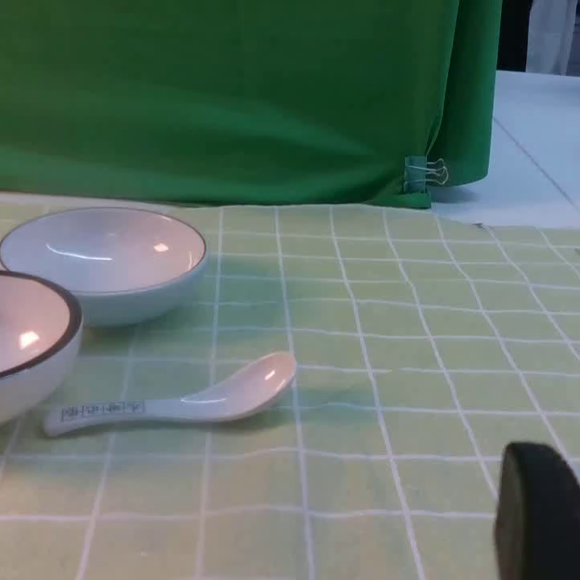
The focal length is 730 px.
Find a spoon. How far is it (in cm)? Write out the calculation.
Location: (244, 393)
Edges: (52, 436), (293, 376)
Size in pixels = sqrt((293 - 52)**2 + (436 - 376)**2) = 248 px
Physical size ~ 12.2 cm
Distance = focal length * physical size / size in pixels = 730 * 12.2 / 248 = 35.9 cm
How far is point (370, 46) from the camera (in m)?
0.622
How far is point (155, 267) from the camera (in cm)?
49.9
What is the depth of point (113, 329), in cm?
44.9
